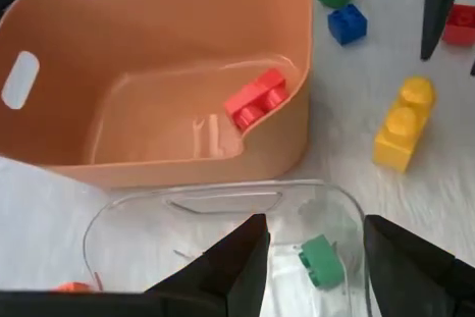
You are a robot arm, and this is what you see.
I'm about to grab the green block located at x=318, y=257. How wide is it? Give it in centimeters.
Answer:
2.4
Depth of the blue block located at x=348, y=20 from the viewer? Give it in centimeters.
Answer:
34.8
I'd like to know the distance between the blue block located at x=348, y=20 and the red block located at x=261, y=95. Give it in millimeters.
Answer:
129
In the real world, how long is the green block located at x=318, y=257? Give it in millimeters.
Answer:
38
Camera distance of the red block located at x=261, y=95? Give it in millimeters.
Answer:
317
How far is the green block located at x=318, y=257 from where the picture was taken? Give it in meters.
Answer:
0.245
